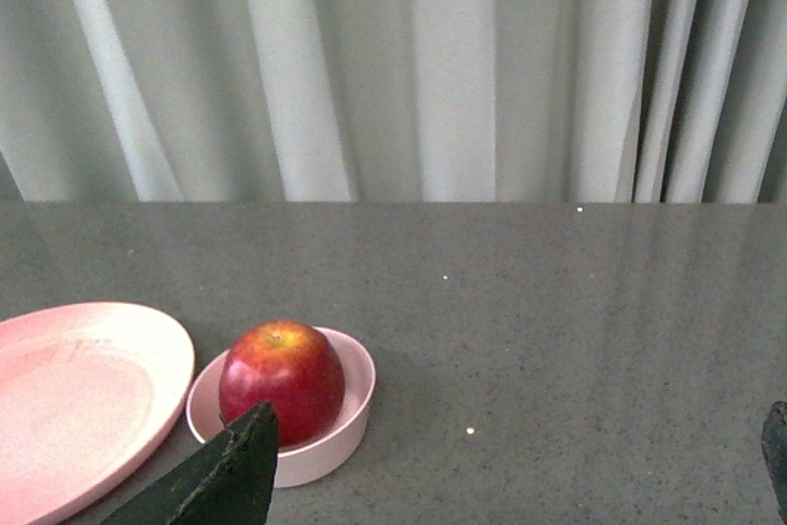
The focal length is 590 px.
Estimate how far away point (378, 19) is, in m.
0.627
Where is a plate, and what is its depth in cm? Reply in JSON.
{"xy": [96, 375], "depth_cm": 45.3}
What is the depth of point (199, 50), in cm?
64.8
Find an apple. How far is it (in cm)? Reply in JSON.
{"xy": [283, 362], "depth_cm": 35.6}
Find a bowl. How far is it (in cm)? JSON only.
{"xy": [305, 463], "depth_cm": 35.9}
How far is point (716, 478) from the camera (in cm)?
37.5
